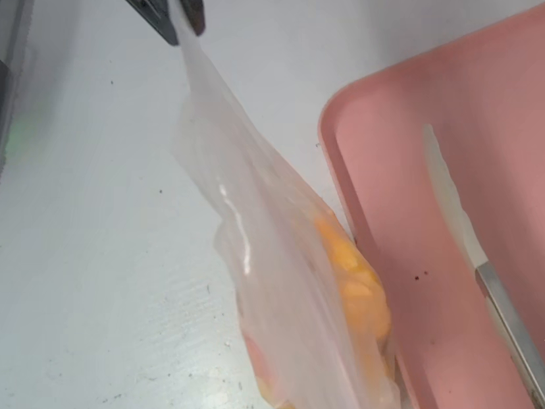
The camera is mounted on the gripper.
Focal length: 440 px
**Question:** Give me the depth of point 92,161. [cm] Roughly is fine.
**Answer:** Somewhere near 35 centimetres.

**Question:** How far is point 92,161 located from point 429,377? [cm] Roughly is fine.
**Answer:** Close to 27 centimetres.

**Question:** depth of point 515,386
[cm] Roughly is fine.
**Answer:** The depth is 18 centimetres.

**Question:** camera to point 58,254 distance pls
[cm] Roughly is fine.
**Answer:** Somewhere near 31 centimetres.

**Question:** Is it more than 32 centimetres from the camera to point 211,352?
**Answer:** No.

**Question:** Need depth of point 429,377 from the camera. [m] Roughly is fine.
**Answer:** 0.20 metres from the camera.

